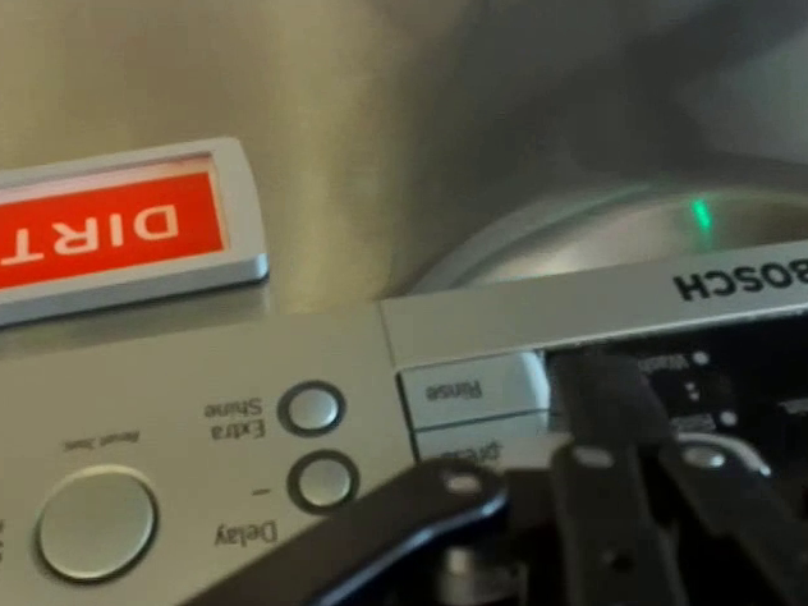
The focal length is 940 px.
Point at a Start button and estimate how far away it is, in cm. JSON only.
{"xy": [99, 524], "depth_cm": 17.0}
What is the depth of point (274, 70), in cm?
30.5
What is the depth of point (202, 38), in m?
0.321
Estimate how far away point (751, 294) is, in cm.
20.9
